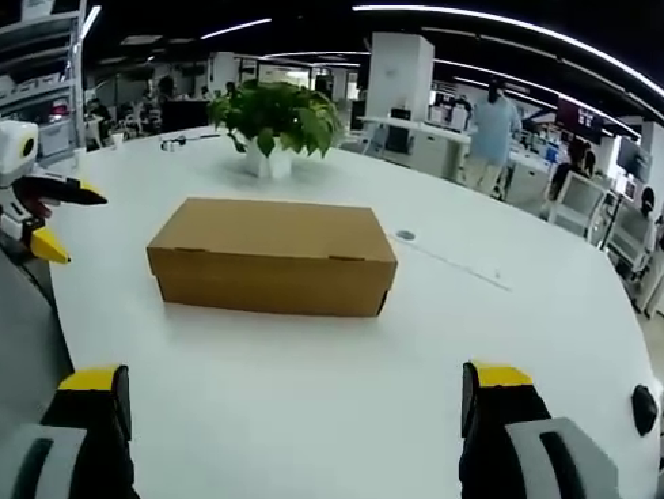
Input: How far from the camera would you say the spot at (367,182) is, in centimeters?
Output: Approx. 86.3 centimeters.
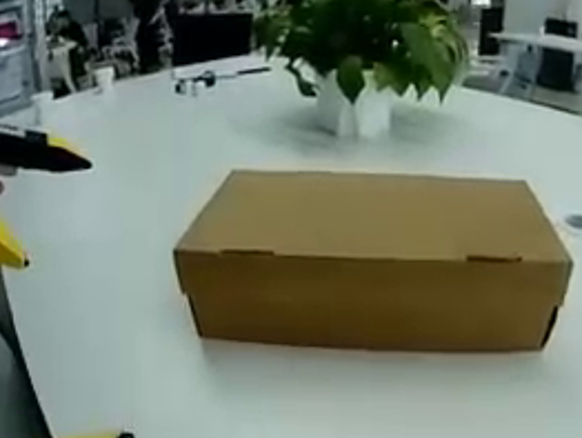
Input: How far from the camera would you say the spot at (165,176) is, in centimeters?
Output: Approx. 73.5 centimeters.
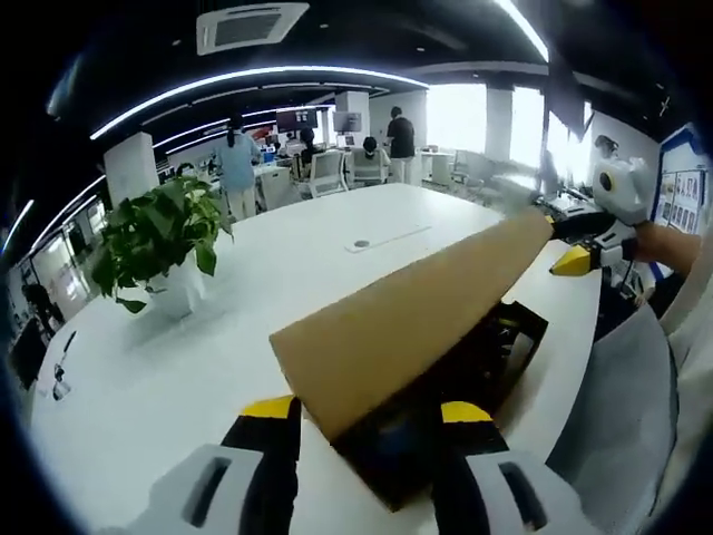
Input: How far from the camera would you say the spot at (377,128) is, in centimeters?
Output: Approx. 512.8 centimeters.
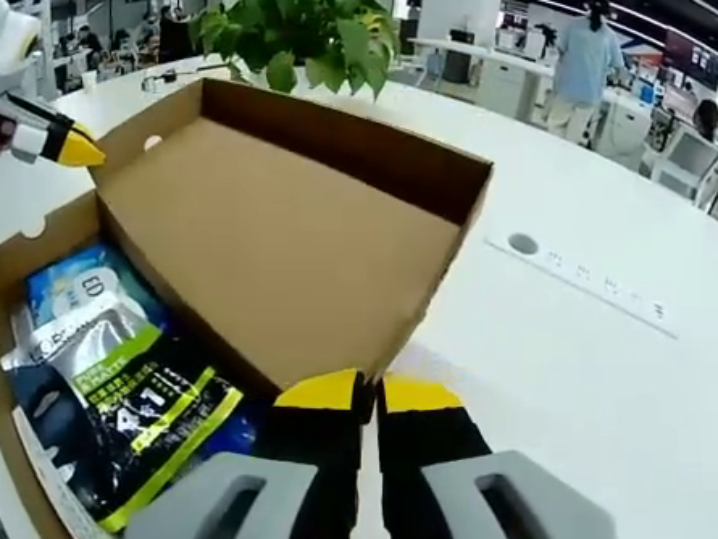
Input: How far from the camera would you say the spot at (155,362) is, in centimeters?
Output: Approx. 17.6 centimeters.
